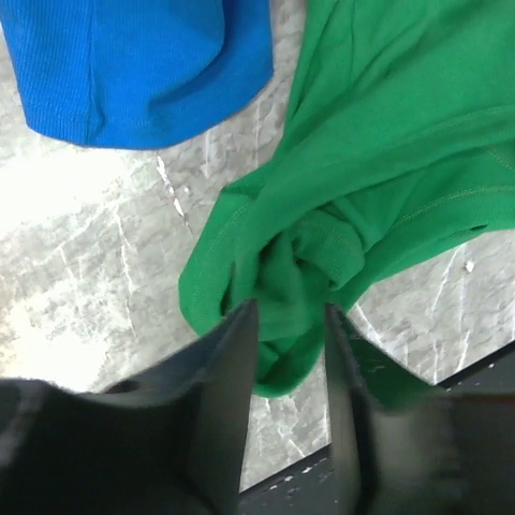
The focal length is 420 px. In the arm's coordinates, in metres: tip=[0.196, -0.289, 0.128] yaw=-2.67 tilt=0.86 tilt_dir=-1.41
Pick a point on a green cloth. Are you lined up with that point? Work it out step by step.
Green cloth: at (449, 129)
Going straight down, the gripper lands at: (256, 288)
Offset right in the image ≈ 0.093 m
Offset up in the image ≈ 0.079 m
Image right, in the arm's axes = (cos(yaw), sin(yaw)) = (cos(-2.67), sin(-2.67)) = (-0.891, -0.454)
Image up, in the arm's axes = (-sin(yaw), cos(yaw)) = (0.454, -0.891)
Move = offset right × image right + offset up × image up = 0.093 × (-0.891, -0.454) + 0.079 × (0.454, -0.891) = (-0.047, -0.113) m
Goal = tip + move = (0.196, -0.289) + (-0.047, -0.113) = (0.149, -0.402) m
Distance to move = √((-0.047)² + (-0.113)²) = 0.122 m
Lined up (within 0.02 m)? 0.122 ≥ 0.02, so no
